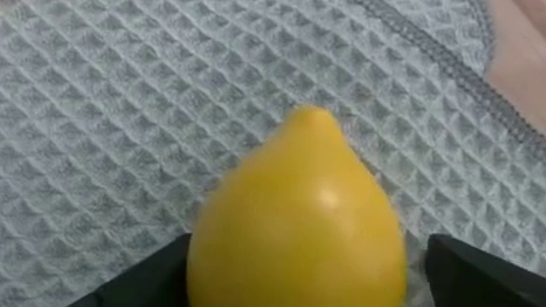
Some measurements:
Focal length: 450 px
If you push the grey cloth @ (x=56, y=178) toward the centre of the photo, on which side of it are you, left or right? Left
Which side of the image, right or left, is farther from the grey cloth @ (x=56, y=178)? Right
